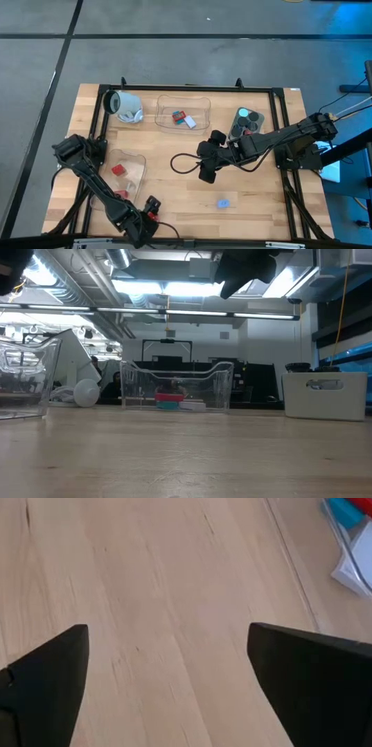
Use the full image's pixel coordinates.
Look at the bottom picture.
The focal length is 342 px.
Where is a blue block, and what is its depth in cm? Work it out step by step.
Position in the image: (343, 510)
Endpoints: (328, 499), (357, 524)
Size in the image = sqrt((357 - 328)^2 + (524 - 499)^2) = 38 px
Physical size ≈ 3.6 cm
Depth = focal length * physical size / size in the image = 342 * 3.6 / 38 = 32.4 cm
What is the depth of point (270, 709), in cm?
28.2
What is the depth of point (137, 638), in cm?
29.5
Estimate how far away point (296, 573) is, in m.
0.320
